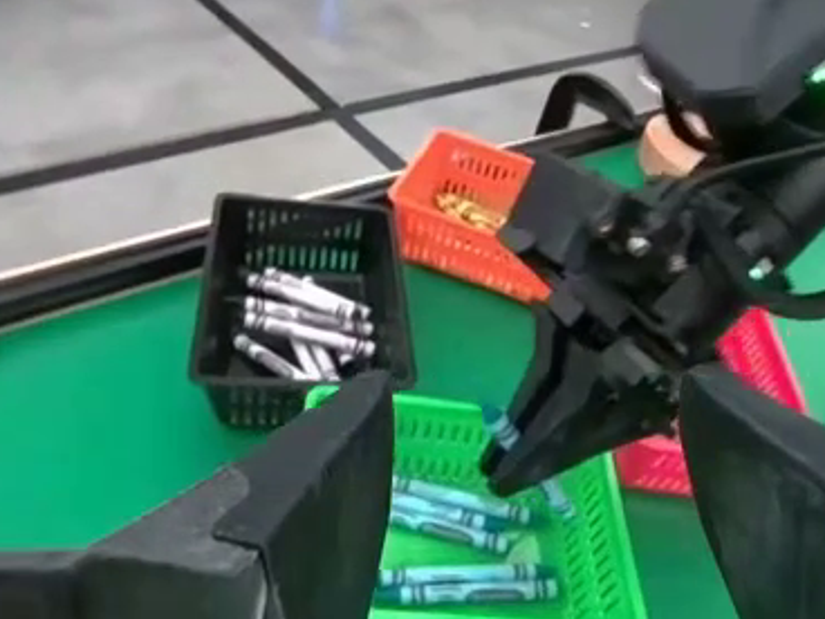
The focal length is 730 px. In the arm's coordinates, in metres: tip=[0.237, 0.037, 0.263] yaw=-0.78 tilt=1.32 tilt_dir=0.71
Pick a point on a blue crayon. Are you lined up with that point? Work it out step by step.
Blue crayon: at (501, 429)
Where the gripper would land if lowered vertically: below the image
Offset right in the image ≈ 0.049 m
Offset up in the image ≈ 0.144 m
Image right, in the arm's axes = (cos(yaw), sin(yaw)) = (cos(-0.78), sin(-0.78)) = (0.711, -0.703)
Image up, in the arm's axes = (-sin(yaw), cos(yaw)) = (0.703, 0.711)
Move = offset right × image right + offset up × image up = 0.049 × (0.711, -0.703) + 0.144 × (0.703, 0.711) = (0.136, 0.068) m
Goal = tip + move = (0.237, 0.037) + (0.136, 0.068) = (0.373, 0.105) m
Distance to move = √(0.136² + 0.068²) = 0.152 m
Lined up (within 0.02 m)? 0.152 ≥ 0.02, so no
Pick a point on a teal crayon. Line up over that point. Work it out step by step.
Teal crayon: at (436, 494)
Where the gripper would land if lowered vertically: below the image
Offset right in the image ≈ 0.041 m
Offset up in the image ≈ 0.169 m
Image right, in the arm's axes = (cos(yaw), sin(yaw)) = (cos(-0.78), sin(-0.78)) = (0.711, -0.703)
Image up, in the arm's axes = (-sin(yaw), cos(yaw)) = (0.703, 0.711)
Move = offset right × image right + offset up × image up = 0.041 × (0.711, -0.703) + 0.169 × (0.703, 0.711) = (0.148, 0.091) m
Goal = tip + move = (0.237, 0.037) + (0.148, 0.091) = (0.385, 0.128) m
Distance to move = √(0.148² + 0.091²) = 0.174 m
Lined up already (within 0.02 m)? 0.174 ≥ 0.02, so no
